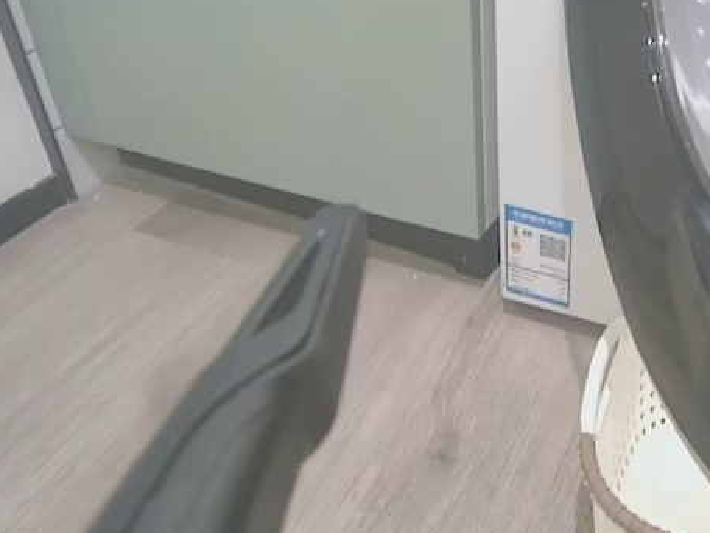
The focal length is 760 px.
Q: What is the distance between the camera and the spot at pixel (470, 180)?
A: 75.0 centimeters
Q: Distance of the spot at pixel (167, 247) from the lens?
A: 103.8 centimeters
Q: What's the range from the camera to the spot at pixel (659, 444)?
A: 65.7 centimeters
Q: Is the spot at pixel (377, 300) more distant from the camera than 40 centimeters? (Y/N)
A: Y
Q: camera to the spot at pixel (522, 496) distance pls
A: 66.2 centimeters
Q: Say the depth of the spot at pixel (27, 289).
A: 101.0 centimeters
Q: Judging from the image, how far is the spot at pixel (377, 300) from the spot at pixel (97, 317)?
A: 31.1 centimeters
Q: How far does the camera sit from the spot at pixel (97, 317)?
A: 94.8 centimeters
